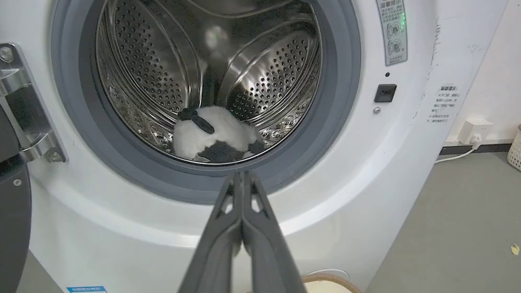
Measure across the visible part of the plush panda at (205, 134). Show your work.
Physical size: about 19.1 cm
Edges: (173, 134), (259, 134)
Size in pixels = 259 - 173 = 86 px
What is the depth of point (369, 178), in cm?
35.9
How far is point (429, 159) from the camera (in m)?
0.343
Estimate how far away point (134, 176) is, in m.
0.350
